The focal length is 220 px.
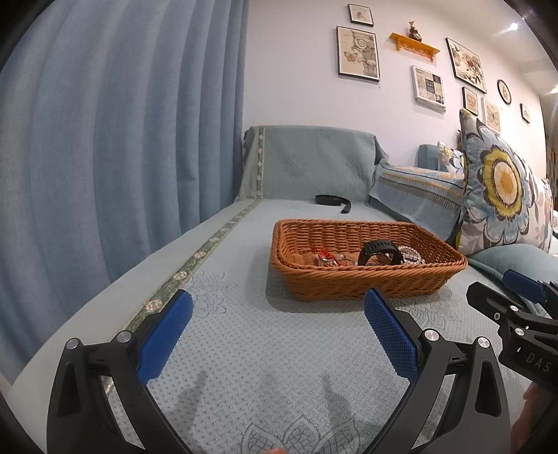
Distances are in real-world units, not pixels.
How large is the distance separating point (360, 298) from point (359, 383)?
13.0 centimetres

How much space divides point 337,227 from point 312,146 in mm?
900

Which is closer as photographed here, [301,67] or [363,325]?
[363,325]

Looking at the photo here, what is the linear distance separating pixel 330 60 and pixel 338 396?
1660 millimetres

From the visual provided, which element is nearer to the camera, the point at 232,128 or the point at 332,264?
the point at 332,264

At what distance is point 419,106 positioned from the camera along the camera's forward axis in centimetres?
112.8

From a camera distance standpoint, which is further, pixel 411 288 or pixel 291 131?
pixel 291 131

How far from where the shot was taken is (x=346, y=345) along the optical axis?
18.8cm

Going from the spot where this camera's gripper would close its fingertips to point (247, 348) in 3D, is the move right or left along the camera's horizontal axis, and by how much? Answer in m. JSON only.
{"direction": "left", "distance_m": 0.031}

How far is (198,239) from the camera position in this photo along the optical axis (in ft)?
1.631

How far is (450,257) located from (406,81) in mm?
1559

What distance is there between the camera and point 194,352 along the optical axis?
17.4cm

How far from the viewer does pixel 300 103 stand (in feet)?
4.007

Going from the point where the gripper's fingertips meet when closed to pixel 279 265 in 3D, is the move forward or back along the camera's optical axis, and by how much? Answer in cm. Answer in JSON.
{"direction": "forward", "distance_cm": 10.0}

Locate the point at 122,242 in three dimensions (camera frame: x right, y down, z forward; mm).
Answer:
(-372, 28, 410)

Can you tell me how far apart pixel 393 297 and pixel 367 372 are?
13.8 centimetres

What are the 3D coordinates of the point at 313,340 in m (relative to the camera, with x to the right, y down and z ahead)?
(0.036, 0.112, 0.197)

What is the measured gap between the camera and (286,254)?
0.306 metres

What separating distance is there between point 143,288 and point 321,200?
927 millimetres

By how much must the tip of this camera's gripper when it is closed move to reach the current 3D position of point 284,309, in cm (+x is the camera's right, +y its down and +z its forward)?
(0.7, 6.0, 11.8)

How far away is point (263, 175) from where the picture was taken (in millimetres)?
1179

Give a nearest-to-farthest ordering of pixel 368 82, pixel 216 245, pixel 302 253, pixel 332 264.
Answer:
pixel 332 264
pixel 302 253
pixel 216 245
pixel 368 82

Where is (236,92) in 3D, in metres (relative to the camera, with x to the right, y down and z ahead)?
(-0.263, -0.852, 1.112)

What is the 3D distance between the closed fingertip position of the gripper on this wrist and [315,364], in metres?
0.100

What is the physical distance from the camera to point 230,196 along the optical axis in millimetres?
1191

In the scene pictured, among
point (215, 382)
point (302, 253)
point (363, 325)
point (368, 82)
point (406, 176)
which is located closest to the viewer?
point (215, 382)

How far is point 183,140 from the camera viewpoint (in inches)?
25.85
